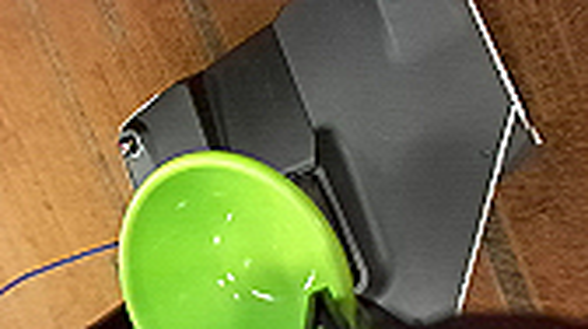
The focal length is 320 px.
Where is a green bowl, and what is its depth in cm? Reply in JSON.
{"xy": [229, 236], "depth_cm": 15.9}
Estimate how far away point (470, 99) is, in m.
0.357
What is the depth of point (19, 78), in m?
1.223
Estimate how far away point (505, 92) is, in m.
0.341
